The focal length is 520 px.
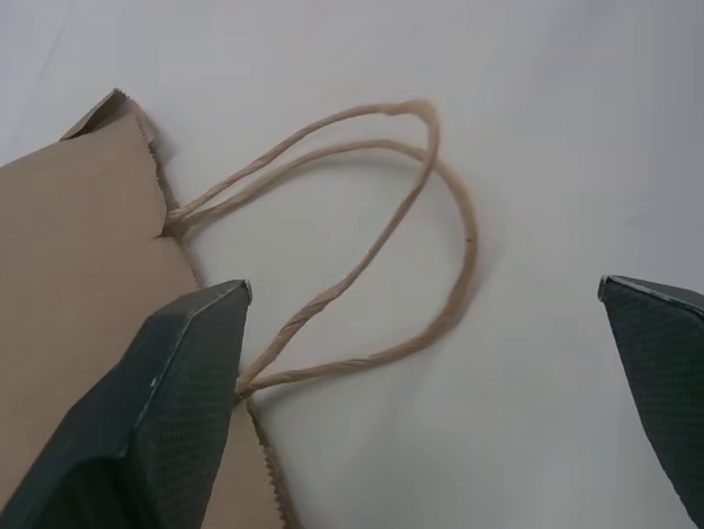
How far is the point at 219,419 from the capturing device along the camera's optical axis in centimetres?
8.4

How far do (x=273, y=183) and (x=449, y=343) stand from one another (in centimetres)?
8.9

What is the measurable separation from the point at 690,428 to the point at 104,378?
8.1cm

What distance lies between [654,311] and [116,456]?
7.9 cm

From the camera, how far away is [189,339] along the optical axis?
2.86 inches

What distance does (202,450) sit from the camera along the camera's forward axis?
0.08 metres

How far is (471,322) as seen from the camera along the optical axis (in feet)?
0.47

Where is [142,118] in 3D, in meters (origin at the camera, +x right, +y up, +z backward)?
(-0.091, 0.064, -0.228)

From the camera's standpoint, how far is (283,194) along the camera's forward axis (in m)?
0.18

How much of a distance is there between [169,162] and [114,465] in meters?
0.18

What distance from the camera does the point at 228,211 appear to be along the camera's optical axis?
19.2 cm

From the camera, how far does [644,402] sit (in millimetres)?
86

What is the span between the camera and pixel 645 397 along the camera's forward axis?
0.09m

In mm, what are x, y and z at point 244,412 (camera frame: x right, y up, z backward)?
(-29, -40, -141)

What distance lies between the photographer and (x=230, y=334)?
92 mm

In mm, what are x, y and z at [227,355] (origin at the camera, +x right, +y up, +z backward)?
(-21, -15, -90)

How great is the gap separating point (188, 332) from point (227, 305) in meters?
0.02
